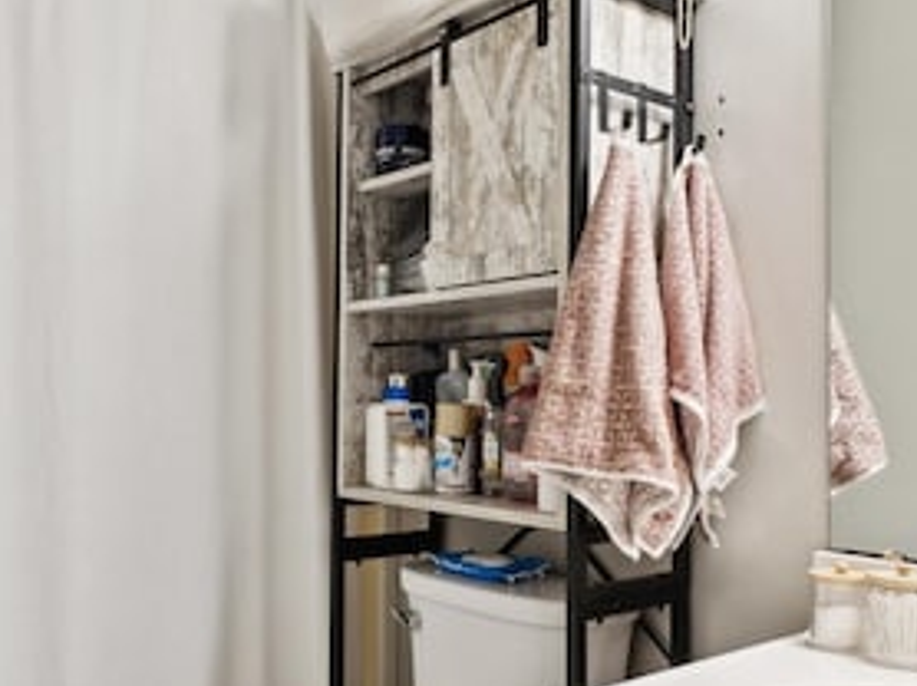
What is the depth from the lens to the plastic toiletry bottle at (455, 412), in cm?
143.7
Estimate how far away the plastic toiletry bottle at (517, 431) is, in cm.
137.2
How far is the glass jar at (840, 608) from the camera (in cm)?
108.8
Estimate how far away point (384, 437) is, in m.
1.561
